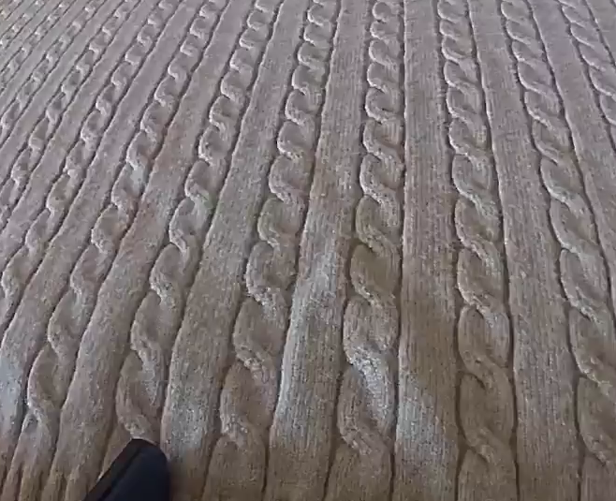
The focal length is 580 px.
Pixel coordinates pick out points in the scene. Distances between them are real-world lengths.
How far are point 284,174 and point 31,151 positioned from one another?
4.44 inches

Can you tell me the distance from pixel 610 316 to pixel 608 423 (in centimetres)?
2.8

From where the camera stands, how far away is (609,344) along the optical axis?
116 mm

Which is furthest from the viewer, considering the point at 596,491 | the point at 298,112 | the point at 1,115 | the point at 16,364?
the point at 1,115

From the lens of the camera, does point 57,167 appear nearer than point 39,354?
No

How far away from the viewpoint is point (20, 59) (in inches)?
10.77

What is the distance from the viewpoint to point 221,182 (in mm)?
173

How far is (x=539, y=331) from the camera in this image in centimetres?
12.2

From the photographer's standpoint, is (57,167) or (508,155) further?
(57,167)

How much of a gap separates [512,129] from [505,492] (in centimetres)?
11.5

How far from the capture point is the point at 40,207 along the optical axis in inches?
7.19

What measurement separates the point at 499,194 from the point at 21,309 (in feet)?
0.458

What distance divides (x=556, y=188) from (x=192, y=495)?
12.3cm

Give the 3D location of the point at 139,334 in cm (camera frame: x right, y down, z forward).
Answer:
(-4.2, 2.0, 13.8)

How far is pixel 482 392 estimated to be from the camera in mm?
116

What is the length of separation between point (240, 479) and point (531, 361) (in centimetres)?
6.8

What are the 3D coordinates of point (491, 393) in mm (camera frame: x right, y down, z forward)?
(38, 30, 115)

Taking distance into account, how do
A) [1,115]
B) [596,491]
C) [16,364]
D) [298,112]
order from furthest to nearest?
[1,115]
[298,112]
[16,364]
[596,491]

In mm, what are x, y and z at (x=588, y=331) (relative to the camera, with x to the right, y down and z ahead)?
(64, 18, 120)

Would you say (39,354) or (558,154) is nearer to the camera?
(39,354)

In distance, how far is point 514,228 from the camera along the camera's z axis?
5.67 inches

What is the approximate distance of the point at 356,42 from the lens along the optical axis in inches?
8.65

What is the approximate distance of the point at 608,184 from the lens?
0.149 m
